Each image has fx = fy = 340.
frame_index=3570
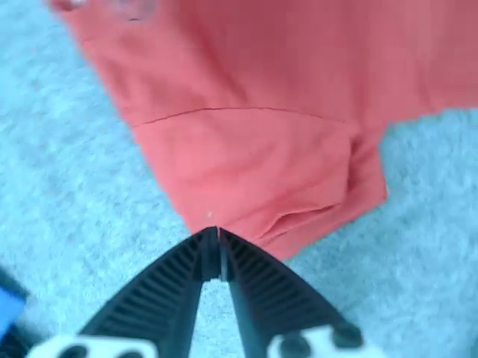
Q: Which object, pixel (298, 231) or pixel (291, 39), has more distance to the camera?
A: pixel (298, 231)
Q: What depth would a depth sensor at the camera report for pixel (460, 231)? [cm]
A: 23.0
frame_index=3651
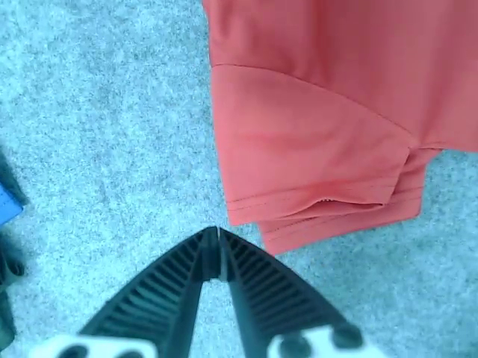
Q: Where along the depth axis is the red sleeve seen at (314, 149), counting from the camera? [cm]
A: 20.0
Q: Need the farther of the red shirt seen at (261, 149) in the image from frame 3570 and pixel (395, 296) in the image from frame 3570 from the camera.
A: pixel (395, 296) in the image from frame 3570
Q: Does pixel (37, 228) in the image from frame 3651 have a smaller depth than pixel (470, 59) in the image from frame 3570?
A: No.
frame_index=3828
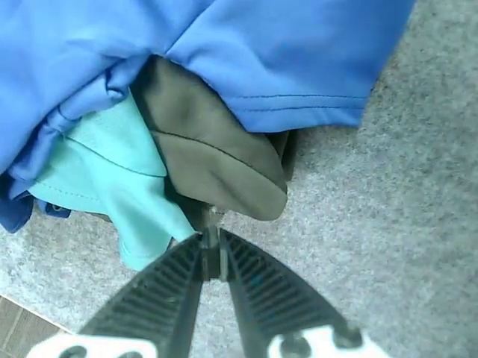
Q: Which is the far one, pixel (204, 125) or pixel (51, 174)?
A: pixel (51, 174)
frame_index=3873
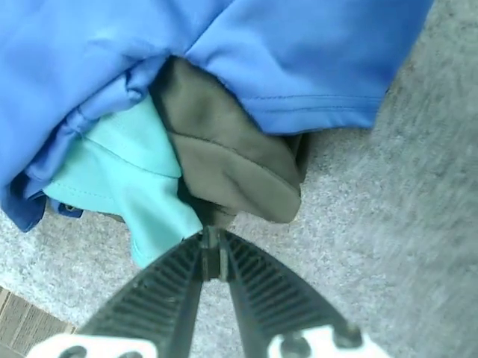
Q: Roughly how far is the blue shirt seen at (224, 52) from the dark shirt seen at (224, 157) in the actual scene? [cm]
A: 4.5
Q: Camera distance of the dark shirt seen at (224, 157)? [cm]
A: 15.3
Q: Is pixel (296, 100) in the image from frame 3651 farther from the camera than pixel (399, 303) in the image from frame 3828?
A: No.
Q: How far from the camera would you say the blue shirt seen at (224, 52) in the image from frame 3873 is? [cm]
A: 12.9
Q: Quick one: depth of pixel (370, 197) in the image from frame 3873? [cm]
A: 21.0
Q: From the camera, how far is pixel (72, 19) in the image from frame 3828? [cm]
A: 11.2
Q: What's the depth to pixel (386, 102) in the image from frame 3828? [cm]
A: 19.8
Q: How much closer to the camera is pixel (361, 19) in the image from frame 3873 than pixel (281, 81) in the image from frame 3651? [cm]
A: 4.1
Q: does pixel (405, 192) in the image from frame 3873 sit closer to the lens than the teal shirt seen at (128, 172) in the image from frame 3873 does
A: No.
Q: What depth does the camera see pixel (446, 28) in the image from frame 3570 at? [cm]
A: 19.4
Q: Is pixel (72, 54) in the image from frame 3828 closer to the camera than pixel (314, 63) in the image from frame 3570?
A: Yes.
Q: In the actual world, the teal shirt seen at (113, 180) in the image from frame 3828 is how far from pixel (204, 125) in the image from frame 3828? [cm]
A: 4.7
